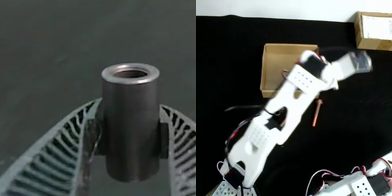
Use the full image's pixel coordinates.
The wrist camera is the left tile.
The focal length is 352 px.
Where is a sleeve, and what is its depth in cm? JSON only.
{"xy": [129, 103], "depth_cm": 11.5}
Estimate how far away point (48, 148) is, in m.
0.102
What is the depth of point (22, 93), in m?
0.313
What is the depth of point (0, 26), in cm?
40.3
